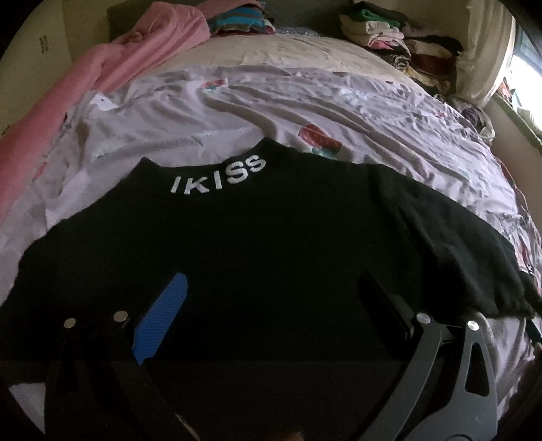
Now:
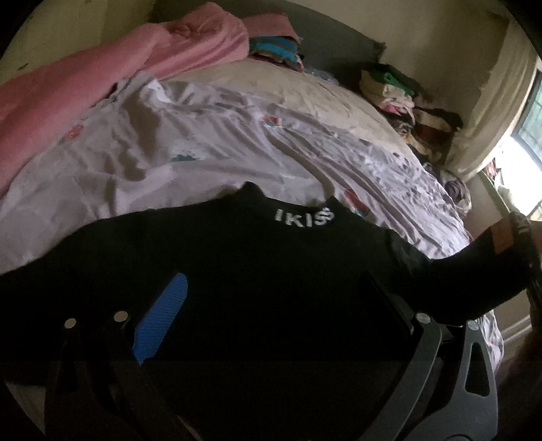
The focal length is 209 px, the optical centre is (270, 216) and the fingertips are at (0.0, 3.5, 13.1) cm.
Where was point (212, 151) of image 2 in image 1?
[129, 139]
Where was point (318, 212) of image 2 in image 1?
[231, 165]
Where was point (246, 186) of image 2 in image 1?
[139, 164]
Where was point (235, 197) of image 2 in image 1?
[126, 180]
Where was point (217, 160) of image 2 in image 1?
[126, 147]
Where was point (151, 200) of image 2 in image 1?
[71, 210]
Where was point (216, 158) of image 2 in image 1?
[128, 145]
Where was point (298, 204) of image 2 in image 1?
[215, 162]
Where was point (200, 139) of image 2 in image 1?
[119, 132]
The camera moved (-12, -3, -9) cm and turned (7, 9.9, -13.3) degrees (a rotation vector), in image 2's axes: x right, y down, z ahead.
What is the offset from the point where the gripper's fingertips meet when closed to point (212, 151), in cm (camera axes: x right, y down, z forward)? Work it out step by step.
In image 1: (129, 139)
Lens distortion: too large to triangulate
Depth by eye ≈ 30.0 cm
Right of the camera ≈ -8.8 cm
Down from the camera ≈ -9.8 cm
From the fingertips = (right, down, depth) - fingertips = (-8.8, -9.8, 30.0) - (0.0, 3.5, 13.1) = (-8.8, -13.3, 16.9) cm
Between the fingers? no
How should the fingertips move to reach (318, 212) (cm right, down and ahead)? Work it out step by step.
In image 1: (231, 165)
Lens distortion: small
With the camera's turn undone = (231, 165) rotated by (-7, -9.9, 13.3) degrees = (204, 178)
Shift in x = 204 - 318 = -114 px
Pixels from centre = 204 - 270 = -66 px
Depth = (focal length · move right - pixels from centre · move ahead) / shift = (209 · (-12) - (-66) · (-9)) / (-114) = (-2508 - 594) / (-114) = -3102 / (-114) = 27.2 cm
Right of the camera ≈ 6.4 cm
Down from the camera ≈ -0.4 cm
From the fingertips = (right, down, depth) - fingertips = (6.4, -0.4, 27.2) - (0.0, 3.5, 13.1) = (6.4, -3.9, 14.1) cm
Between the fingers? no
